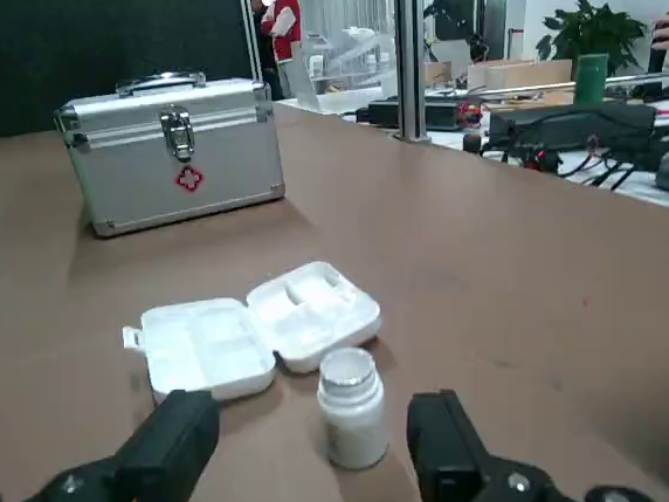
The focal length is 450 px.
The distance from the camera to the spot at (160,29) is 1.705 m.
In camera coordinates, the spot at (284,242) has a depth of 0.502 m.
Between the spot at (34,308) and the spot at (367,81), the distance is 1.330 m.
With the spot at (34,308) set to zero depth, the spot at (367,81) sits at 1.107 m.
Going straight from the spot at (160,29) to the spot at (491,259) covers 1.728 m.
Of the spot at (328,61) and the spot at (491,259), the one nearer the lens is the spot at (491,259).
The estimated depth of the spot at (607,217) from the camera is 0.477 m.
